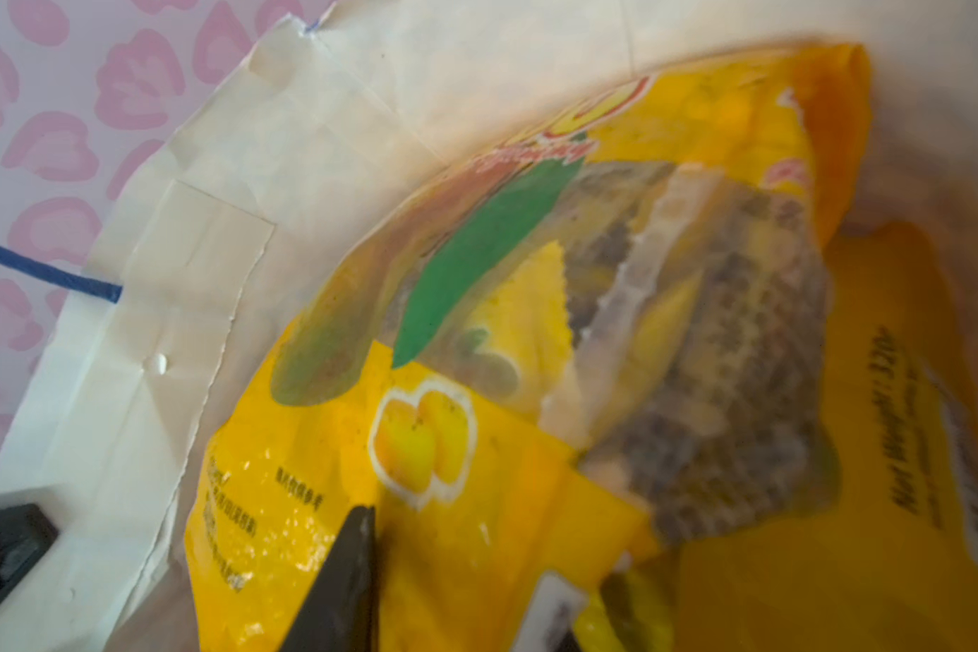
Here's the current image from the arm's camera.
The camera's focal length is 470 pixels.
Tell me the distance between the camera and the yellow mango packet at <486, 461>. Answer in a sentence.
It's roughly 7.2 cm from the lens.
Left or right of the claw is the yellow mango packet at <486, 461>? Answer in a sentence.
The answer is right.
